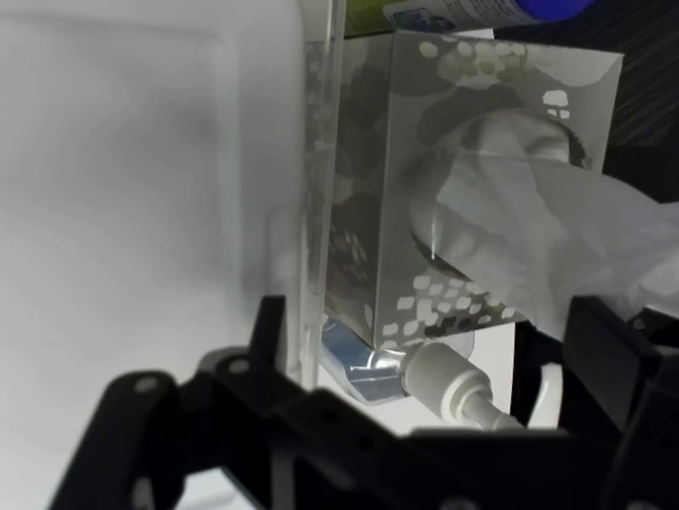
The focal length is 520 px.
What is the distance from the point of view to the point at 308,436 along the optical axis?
0.283 ft

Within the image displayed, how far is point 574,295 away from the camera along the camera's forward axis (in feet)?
0.51

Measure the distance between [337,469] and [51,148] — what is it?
0.11 metres

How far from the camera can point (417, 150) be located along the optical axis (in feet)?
0.59

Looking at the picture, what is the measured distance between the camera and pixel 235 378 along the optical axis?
0.362 ft

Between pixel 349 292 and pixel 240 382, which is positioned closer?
pixel 240 382

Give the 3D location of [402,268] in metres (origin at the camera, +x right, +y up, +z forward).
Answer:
(0.023, -0.005, 0.193)

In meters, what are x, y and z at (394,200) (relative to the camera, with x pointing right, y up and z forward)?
(0.019, 0.019, 0.184)

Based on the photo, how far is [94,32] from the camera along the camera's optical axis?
13.2cm

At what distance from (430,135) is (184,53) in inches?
3.38

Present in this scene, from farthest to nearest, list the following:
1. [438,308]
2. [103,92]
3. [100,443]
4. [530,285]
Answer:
[438,308] > [530,285] > [103,92] > [100,443]

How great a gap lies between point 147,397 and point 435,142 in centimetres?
12.7

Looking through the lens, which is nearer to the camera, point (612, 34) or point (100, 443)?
point (100, 443)

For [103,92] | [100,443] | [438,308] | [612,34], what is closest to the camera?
[100,443]

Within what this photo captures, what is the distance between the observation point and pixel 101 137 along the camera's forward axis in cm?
13.9

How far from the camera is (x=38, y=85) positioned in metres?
0.13

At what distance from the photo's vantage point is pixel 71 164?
0.14 m

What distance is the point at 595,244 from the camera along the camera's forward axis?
0.518 feet

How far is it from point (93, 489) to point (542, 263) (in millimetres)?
138

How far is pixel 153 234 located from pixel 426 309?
105mm

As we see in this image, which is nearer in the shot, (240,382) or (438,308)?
(240,382)

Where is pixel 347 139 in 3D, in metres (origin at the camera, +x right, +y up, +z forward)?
(0.003, 0.043, 0.195)

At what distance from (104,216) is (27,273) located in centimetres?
2.7
